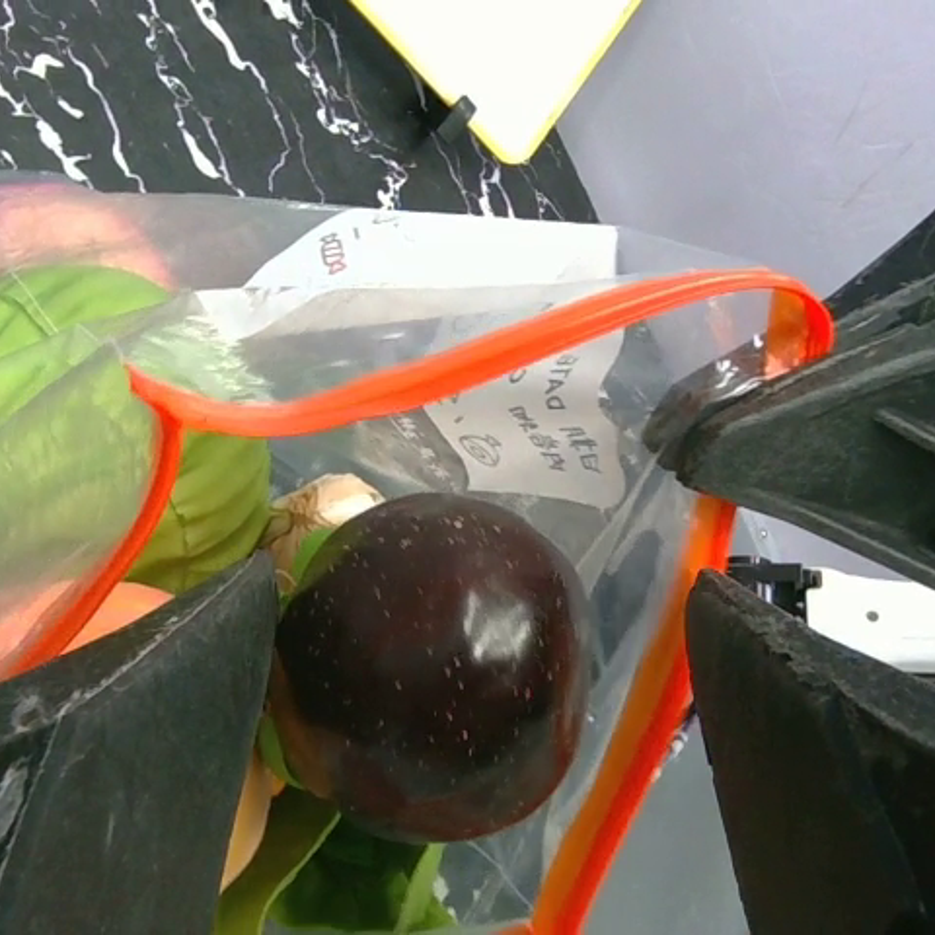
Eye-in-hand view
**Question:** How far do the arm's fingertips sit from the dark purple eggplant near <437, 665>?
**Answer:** 21 mm

